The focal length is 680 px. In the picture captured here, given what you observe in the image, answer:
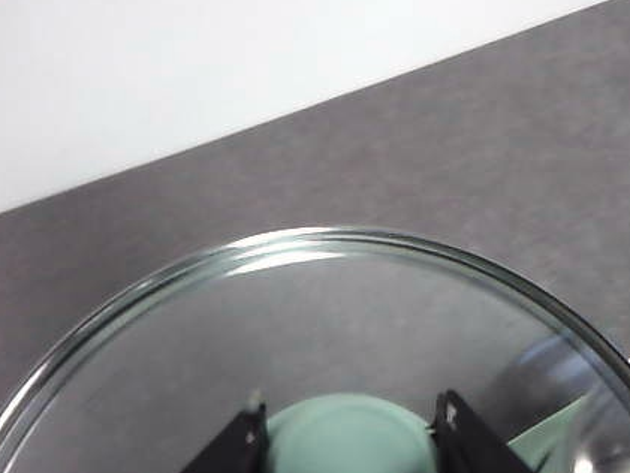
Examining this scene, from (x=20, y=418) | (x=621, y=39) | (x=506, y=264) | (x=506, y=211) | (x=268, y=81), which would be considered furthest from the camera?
(x=621, y=39)

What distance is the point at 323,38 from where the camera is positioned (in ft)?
2.03

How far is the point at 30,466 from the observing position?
14.5cm

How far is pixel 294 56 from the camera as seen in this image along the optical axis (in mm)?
614

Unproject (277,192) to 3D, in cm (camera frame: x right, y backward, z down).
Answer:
(-3.2, -58.9, -3.8)

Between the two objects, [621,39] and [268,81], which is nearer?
[268,81]

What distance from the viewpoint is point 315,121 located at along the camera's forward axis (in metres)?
0.65

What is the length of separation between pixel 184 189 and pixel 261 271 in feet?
1.41

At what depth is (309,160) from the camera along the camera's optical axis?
61.5 cm

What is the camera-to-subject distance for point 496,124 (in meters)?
0.65

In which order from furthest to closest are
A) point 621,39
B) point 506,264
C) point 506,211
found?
point 621,39 → point 506,211 → point 506,264

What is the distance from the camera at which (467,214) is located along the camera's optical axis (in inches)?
22.58

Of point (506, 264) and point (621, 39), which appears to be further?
point (621, 39)

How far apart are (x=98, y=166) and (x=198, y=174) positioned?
0.08m

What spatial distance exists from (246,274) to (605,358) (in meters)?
0.09

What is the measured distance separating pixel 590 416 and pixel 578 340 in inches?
0.73

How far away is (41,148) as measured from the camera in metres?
0.55

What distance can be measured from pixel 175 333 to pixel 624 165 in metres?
0.56

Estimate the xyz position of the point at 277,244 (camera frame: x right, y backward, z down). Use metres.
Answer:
(-0.009, -0.172, 0.002)

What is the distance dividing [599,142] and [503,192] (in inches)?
4.86

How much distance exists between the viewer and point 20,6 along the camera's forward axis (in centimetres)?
46.8

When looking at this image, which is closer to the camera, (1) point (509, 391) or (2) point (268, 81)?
(1) point (509, 391)

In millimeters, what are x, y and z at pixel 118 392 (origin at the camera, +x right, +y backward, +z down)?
(-45, -157, 36)
